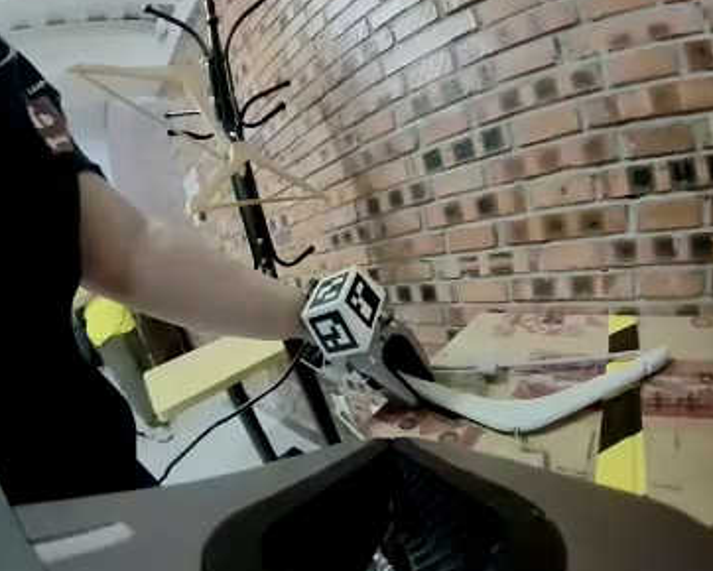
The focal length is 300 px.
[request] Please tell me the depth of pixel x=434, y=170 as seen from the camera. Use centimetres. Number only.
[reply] 60.7
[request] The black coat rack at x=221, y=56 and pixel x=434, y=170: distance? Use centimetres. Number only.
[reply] 56.5
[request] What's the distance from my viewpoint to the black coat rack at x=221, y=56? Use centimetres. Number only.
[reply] 57.6
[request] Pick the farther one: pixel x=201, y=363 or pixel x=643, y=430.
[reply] pixel x=201, y=363
